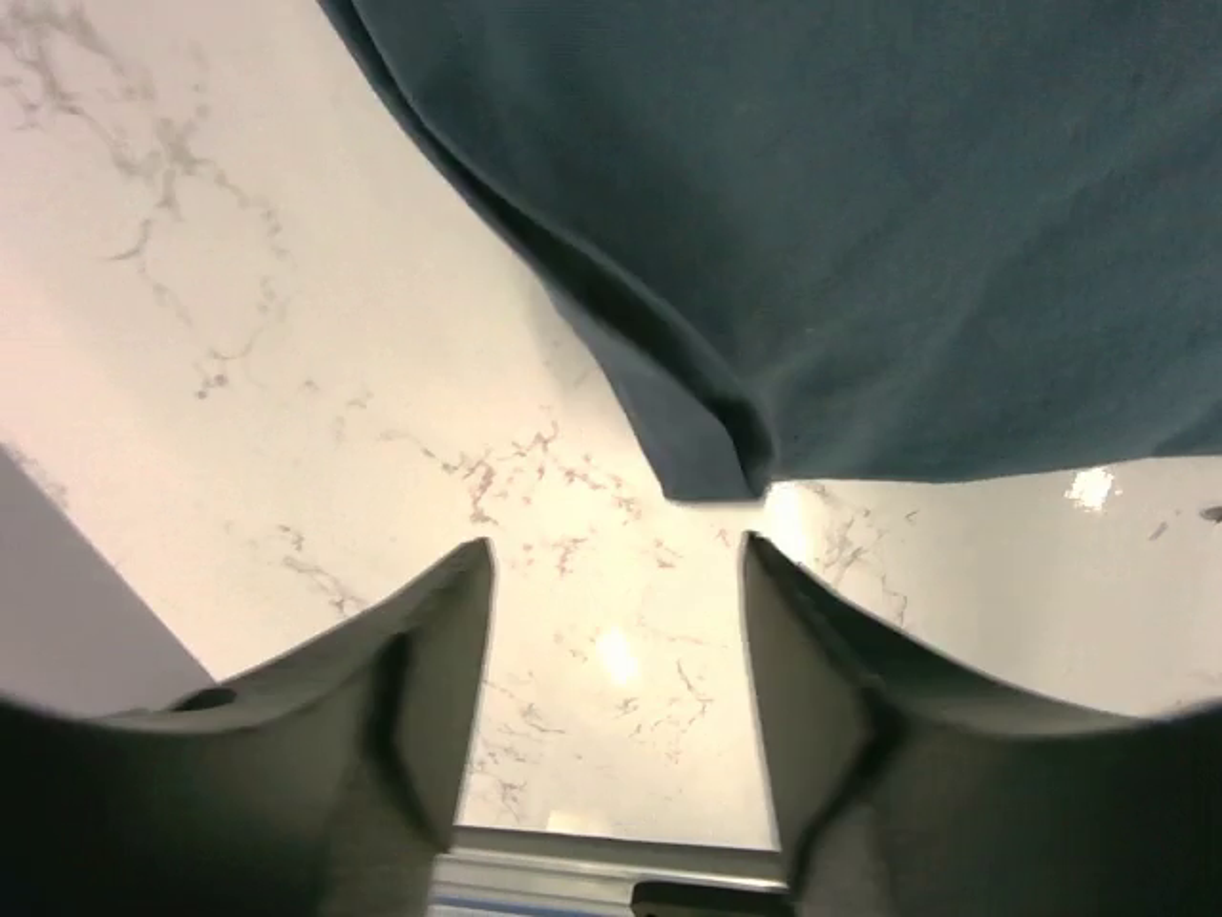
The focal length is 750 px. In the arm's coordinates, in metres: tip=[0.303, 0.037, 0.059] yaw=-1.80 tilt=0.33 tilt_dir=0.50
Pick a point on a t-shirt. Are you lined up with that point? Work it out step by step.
T-shirt: at (902, 239)
Spot straight below the gripper: (656, 430)
Error right in the image ≈ 0.047 m
Error up in the image ≈ 0.053 m
Image right, in the arm's axes = (cos(yaw), sin(yaw)) = (cos(-1.80), sin(-1.80)) = (-0.227, -0.974)
Image up, in the arm's axes = (-sin(yaw), cos(yaw)) = (0.974, -0.227)
Move = error right × image right + error up × image up = 0.047 × (-0.227, -0.974) + 0.053 × (0.974, -0.227) = (0.041, -0.058) m
Target = tip + move = (0.303, 0.037) + (0.041, -0.058) = (0.344, -0.021) m
Distance to move = √(0.041² + (-0.058)²) = 0.071 m
Lined up (within 0.02 m)? 0.071 ≥ 0.02, so no
